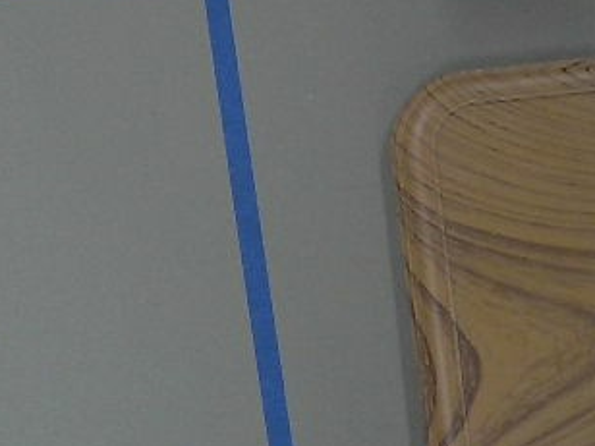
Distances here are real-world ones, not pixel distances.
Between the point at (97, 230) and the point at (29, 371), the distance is 64 mm.
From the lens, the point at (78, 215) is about 366 mm away.
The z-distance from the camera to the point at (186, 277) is 374 mm.
